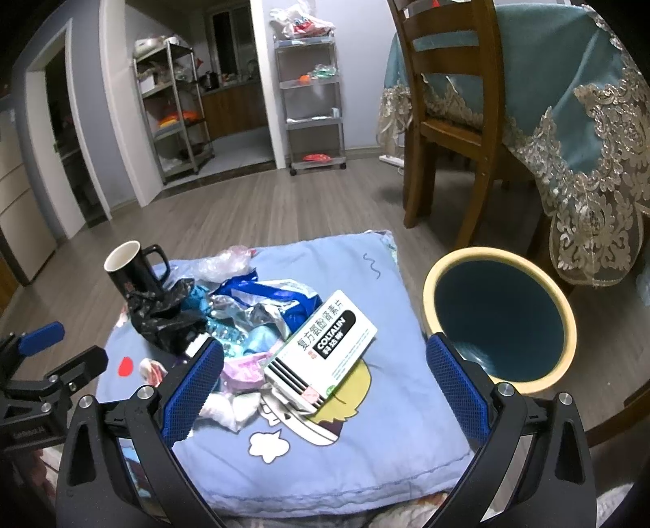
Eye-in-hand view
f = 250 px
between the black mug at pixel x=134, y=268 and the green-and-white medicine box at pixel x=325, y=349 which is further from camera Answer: black mug
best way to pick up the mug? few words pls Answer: By its handle, keeping it level
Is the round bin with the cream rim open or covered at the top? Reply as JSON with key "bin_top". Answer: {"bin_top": "open"}
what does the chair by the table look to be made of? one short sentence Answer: The chair looks to be made of brown wood.
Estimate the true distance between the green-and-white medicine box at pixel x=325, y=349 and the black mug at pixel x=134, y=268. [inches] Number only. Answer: 13.1
